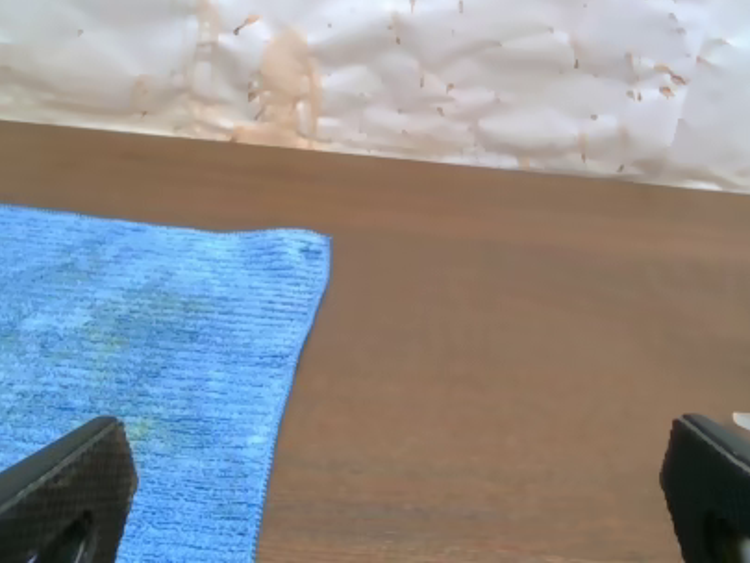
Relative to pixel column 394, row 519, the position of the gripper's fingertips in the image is higher.
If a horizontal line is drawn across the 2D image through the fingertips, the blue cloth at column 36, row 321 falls above it.
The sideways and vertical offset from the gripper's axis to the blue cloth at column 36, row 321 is 22.4 cm left and 13.4 cm down.
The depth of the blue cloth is 35.9 cm.
